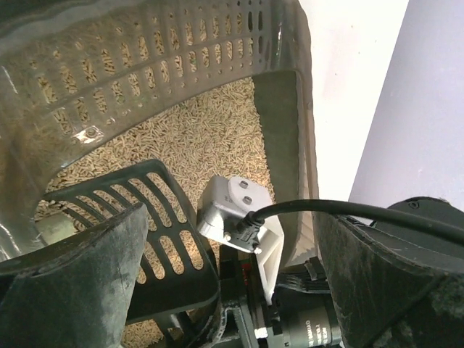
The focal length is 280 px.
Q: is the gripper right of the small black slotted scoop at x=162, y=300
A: Yes
